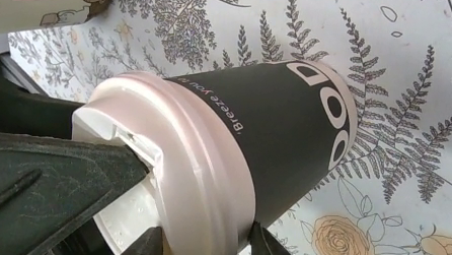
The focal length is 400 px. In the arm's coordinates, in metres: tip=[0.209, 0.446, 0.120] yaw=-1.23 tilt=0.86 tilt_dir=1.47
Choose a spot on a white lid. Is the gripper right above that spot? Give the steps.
White lid: at (196, 194)
Where the gripper would land: (207, 235)
Error right in the picture ~ 0.002 m
Error up in the picture ~ 0.021 m
Picture right, in the arm's axes = (cos(yaw), sin(yaw)) = (cos(-1.23), sin(-1.23)) = (0.334, -0.942)
Picture up, in the arm's axes = (-sin(yaw), cos(yaw)) = (0.942, 0.334)
Move = error right * picture right + error up * picture up = 0.002 * (0.334, -0.942) + 0.021 * (0.942, 0.334) = (0.020, 0.005) m
Goal = tip + move = (0.209, 0.446) + (0.020, 0.005) = (0.229, 0.451) m
Length of the move = sqrt(0.020**2 + 0.005**2) = 0.021 m
Lined up (within 0.02 m)? 0.021 >= 0.02, so no
